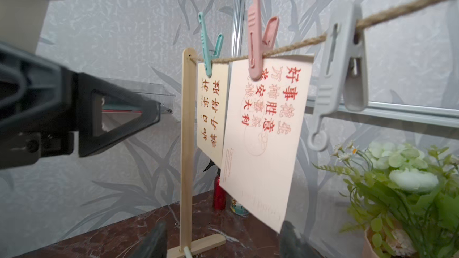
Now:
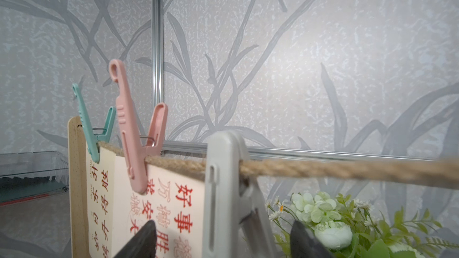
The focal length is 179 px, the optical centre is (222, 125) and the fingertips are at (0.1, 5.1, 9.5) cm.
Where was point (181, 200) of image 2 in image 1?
[290, 78]
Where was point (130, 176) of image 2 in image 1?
[251, 65]
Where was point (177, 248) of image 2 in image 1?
[282, 111]
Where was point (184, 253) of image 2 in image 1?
[288, 113]
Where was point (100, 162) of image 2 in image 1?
[211, 76]
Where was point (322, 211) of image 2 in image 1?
[404, 158]
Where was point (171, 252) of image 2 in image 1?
[278, 113]
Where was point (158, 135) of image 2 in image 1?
[270, 41]
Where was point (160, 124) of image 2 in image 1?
[273, 33]
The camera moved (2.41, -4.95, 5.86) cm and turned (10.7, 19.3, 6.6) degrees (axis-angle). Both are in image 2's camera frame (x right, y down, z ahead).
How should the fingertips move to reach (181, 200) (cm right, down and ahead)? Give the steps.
In image 1: (290, 78)
Lens distortion: small, but non-square pixels can throw off triangulation
Estimated depth ≈ 9.7 cm
Right of the camera ≈ -2.2 cm
Down from the camera ≈ 3.8 cm
Offset = (right, down, depth) − fingertips = (-2.2, 3.8, 9.7) − (0.1, 5.1, 9.5) = (-2.3, -1.3, 0.2) cm
Between the fingers? maybe
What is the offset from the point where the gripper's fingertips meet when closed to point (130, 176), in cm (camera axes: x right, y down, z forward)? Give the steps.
In image 1: (251, 65)
Lens distortion: small, but non-square pixels can throw off triangulation
Estimated depth ≈ 11.7 cm
Right of the camera ≈ -6.0 cm
Down from the camera ≈ 3.1 cm
Offset = (right, down, depth) − fingertips = (-6.0, 3.1, 11.7) − (0.1, 5.1, 9.5) = (-6.1, -2.0, 2.2) cm
Between the fingers? no
